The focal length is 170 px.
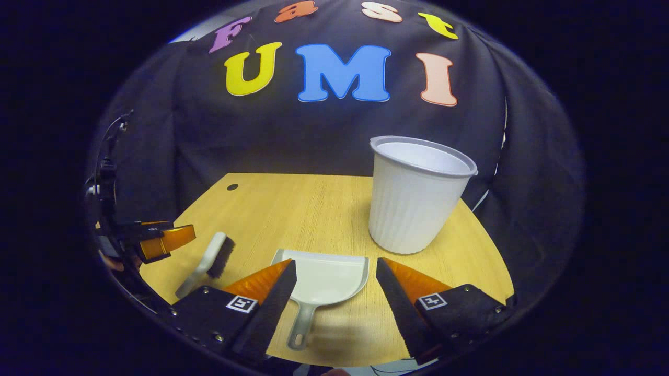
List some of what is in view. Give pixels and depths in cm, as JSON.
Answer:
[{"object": "white ribbed plastic garbage bin", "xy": [413, 201], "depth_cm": 21.3}, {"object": "white plastic dustpan", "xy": [324, 281], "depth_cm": 24.0}]

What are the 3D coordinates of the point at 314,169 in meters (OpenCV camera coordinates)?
(-0.075, -0.091, 0.595)

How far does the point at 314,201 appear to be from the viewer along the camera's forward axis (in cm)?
44.4

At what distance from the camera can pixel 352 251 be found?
30.3 centimetres

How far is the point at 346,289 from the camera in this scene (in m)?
0.226

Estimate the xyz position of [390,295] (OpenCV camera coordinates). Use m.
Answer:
(0.039, 0.083, 0.092)

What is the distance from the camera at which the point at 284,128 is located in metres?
0.506

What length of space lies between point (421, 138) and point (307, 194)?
0.422m

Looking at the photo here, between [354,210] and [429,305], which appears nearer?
[429,305]

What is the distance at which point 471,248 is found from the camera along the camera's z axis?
27.3 cm

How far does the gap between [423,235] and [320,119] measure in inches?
18.07

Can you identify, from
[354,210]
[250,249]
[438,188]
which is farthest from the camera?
[354,210]

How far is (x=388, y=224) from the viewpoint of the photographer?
0.868ft

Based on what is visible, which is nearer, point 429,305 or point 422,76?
point 429,305

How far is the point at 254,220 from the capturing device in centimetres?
36.7

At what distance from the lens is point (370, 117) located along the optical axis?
463mm

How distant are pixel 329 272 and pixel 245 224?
237 mm

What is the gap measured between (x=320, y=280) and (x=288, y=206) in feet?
0.780
